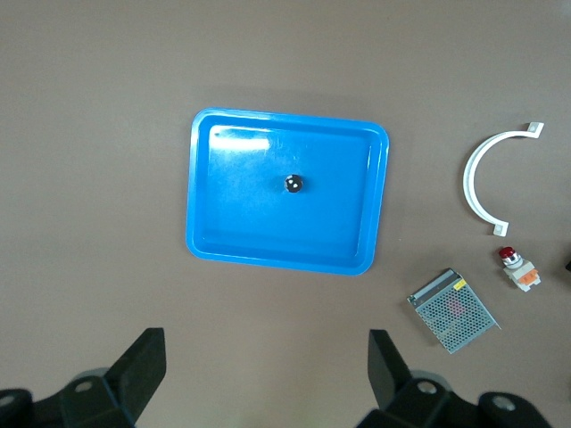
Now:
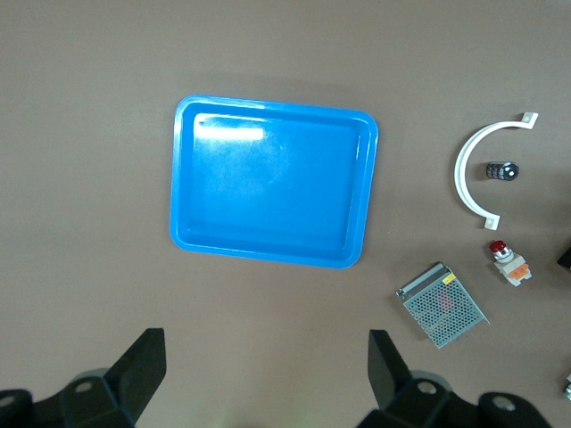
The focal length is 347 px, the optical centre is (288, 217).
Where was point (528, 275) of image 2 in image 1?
[537, 281]
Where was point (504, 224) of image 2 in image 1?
[513, 230]
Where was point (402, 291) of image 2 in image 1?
[414, 297]
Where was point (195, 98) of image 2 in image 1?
[212, 111]
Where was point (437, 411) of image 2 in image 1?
on the gripper
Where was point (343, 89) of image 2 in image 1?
[355, 101]
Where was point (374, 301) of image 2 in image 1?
[386, 308]
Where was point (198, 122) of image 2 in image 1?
[214, 134]
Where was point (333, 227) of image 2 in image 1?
[345, 235]
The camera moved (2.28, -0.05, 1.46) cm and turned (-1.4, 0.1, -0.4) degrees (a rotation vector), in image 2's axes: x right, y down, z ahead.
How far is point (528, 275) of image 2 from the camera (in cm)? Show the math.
Match in image 1: (537, 281)
Lens distortion: small
With the camera's turn undone = (537, 281) rotated by (1.4, -0.1, 0.4) degrees = (535, 274)
Disparity in x = 535 - 528 = 7 px, too small to triangulate
Depth by eye: about 58.7 cm
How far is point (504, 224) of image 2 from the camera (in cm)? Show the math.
Match in image 1: (513, 230)
Lens distortion: small
With the camera's turn undone = (513, 230) rotated by (1.4, -0.1, 0.4) degrees = (512, 223)
Disparity in x = 512 - 504 = 8 px, too small to triangulate
Depth by eye: about 60.2 cm
